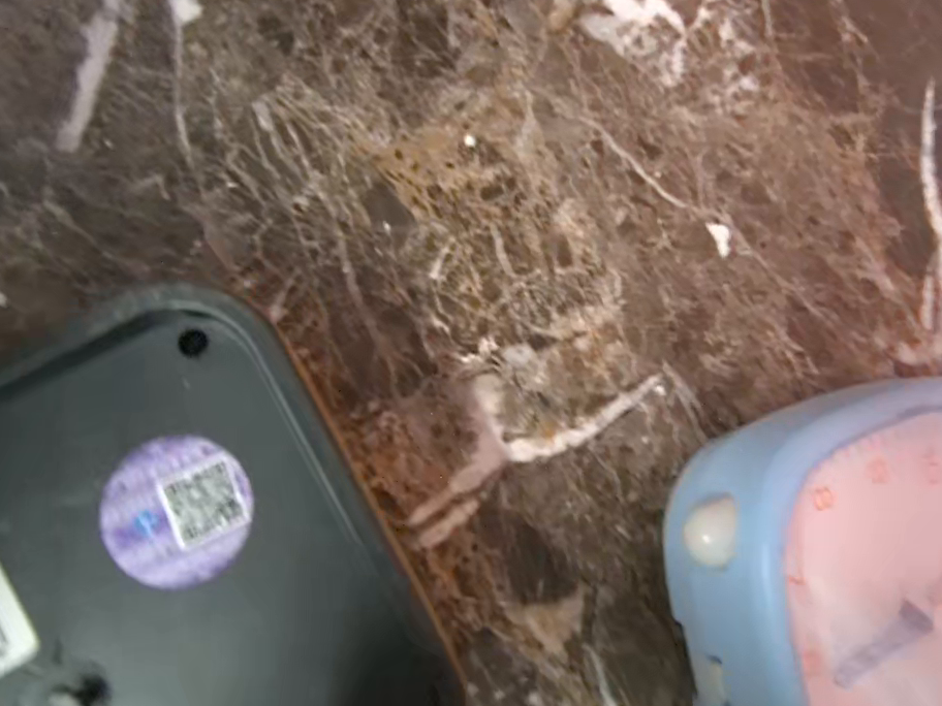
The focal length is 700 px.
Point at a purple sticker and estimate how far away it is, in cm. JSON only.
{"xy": [178, 503], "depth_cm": 11.7}
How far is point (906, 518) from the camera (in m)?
0.153
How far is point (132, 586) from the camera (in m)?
0.114
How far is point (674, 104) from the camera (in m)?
0.190
